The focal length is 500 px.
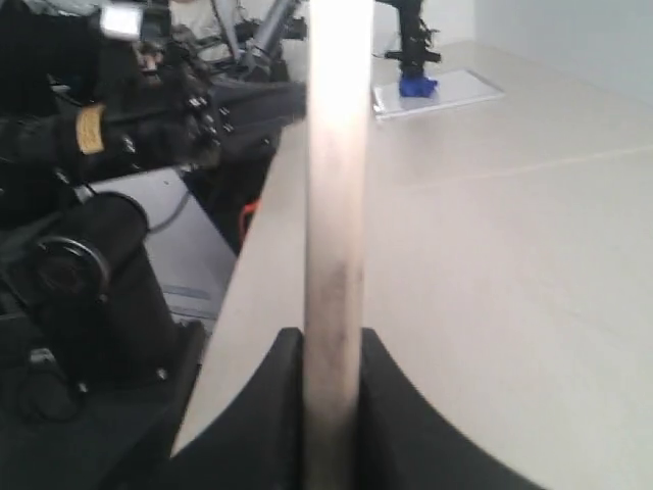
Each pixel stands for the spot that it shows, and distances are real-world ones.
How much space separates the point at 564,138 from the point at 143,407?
29.66 inches

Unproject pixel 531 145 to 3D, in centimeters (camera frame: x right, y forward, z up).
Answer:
(34.4, 84.4, 13.3)

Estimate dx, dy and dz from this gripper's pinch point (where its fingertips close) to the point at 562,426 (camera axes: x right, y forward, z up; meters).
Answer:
(0.165, 0.231, -0.107)

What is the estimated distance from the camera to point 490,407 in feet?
1.24

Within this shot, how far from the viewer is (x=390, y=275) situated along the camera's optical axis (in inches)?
22.43

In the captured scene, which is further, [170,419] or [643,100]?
[643,100]

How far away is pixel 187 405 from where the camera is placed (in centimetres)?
44.0

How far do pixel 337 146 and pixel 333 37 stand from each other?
0.02m

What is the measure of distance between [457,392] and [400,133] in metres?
0.73

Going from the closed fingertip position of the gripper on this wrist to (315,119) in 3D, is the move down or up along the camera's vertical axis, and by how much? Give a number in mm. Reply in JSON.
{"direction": "up", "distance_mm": 48}

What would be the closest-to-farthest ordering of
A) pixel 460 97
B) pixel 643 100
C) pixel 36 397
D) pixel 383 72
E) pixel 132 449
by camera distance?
pixel 132 449
pixel 36 397
pixel 643 100
pixel 460 97
pixel 383 72

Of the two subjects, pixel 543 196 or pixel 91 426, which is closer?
pixel 91 426

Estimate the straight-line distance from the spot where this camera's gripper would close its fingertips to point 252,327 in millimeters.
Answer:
423

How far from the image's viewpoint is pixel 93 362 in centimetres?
43.8

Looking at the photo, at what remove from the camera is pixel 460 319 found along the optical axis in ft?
1.57

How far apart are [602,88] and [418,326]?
2.747ft

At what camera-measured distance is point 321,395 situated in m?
0.09

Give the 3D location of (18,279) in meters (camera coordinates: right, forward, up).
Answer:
(-0.239, 0.397, -0.042)

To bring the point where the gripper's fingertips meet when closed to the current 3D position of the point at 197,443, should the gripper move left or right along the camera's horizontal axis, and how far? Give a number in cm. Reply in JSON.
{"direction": "left", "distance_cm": 1.8}

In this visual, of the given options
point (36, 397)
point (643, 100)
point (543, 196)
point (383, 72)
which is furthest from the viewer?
point (383, 72)

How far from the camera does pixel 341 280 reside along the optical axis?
3.23 inches

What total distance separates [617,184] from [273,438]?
0.71 meters

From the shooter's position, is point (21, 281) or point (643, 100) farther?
point (643, 100)

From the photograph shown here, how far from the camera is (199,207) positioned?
1.35 m

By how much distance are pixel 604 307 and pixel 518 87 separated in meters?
0.87

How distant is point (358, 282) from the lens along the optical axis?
0.08 meters

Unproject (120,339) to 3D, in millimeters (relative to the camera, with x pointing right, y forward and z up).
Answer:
(-172, 426, -96)
